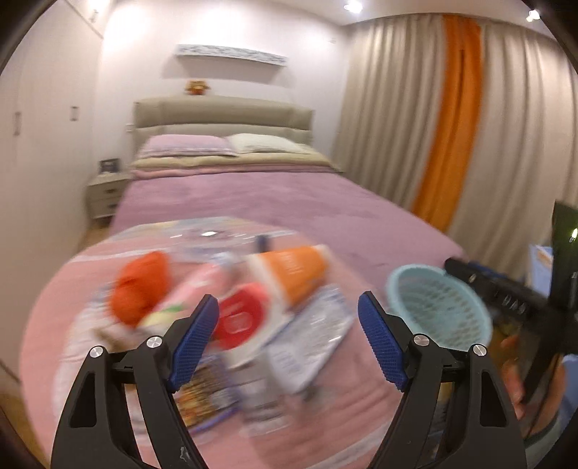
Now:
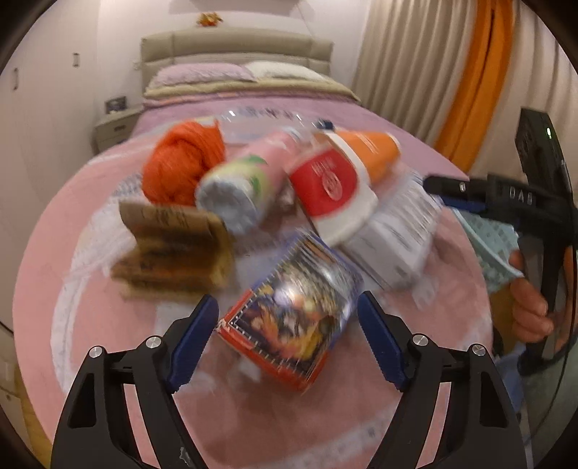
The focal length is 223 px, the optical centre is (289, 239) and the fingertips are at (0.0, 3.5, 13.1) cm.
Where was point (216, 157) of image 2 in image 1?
[158, 294]
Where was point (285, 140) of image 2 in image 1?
[215, 274]
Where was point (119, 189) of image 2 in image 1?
[96, 296]
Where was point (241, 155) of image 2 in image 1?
[171, 300]
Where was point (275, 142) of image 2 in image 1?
[203, 281]
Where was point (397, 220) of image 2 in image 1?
[292, 346]
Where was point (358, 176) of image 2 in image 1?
[272, 305]
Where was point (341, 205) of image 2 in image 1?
[248, 336]
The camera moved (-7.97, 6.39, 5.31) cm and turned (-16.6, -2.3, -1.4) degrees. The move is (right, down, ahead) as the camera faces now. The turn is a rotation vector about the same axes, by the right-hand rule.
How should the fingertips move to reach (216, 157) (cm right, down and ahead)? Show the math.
Same point in image 1: (158, 294)
Lens distortion: too large to triangulate
Depth: about 18.2 cm
Right of the camera: about -6.6 cm
Down from the camera: about -7.4 cm
Offset = (right, down, depth) - fingertips = (-6.6, -7.4, 18.2) - (0.0, 3.5, 13.1) = (-6.6, -10.9, 5.1) cm
Is that point where the fingertips would close? no
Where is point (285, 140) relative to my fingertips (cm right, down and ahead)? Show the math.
Same point in image 1: (215, 274)
Lens distortion: too large to triangulate
Depth: about 20.3 cm
Right of the camera: about -0.4 cm
Down from the camera: about -9.7 cm
Offset = (right, down, depth) - fingertips = (-0.4, -9.7, 20.3) - (0.0, 3.5, 13.1) = (-0.4, -13.2, 7.2) cm
Is that point where the fingertips would close? no
